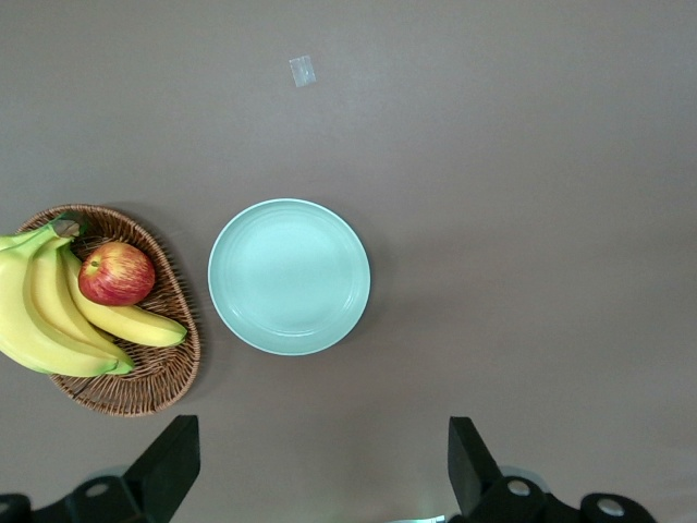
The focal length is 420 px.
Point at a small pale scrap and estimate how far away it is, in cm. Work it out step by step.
Location: (301, 65)
Opposite edges: (299, 58), (306, 84)
Span in pixels = √((306 − 299)² + (84 − 58)²) = 27 px
Actual span ≈ 3.0 cm
Distance from the camera = focal length × actual span ÷ span in pixels = 420 × 3.0 ÷ 27 = 46.7 cm
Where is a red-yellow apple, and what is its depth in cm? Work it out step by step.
Location: (117, 275)
Opposite edges: (106, 304), (129, 245)
Span in pixels = √((129 − 106)² + (304 − 245)²) = 63 px
Actual span ≈ 7.0 cm
Distance from the camera = focal length × actual span ÷ span in pixels = 420 × 7.0 ÷ 63 = 46.7 cm
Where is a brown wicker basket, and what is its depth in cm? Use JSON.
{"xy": [163, 375], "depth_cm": 55.7}
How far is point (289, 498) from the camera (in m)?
0.617
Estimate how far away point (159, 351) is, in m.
0.553
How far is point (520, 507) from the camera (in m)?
0.096
